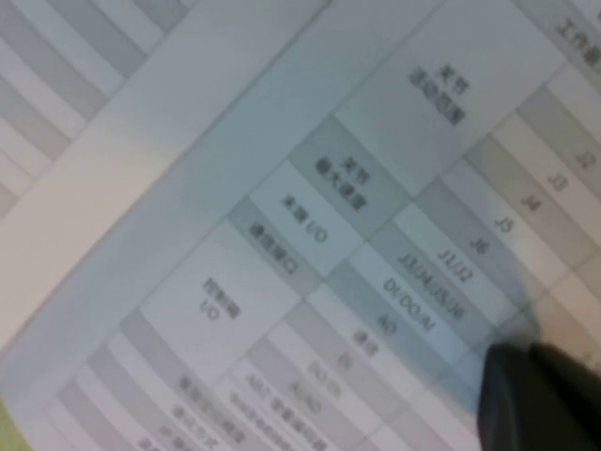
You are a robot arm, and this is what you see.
The distance from the camera to the spot at column 545, row 410 comes out to 89mm.
Judging by eye, the spot at column 516, row 60 is 105mm from the camera.
The picture puts the spot at column 592, row 378 at a depth of 100mm.
Ranking the spot at column 126, row 422 and the spot at column 596, row 191 by depth, the farther comes out as the spot at column 126, row 422.
When the spot at column 509, row 44 and the spot at column 41, row 399 are compared by camera distance, the farther is the spot at column 41, row 399.
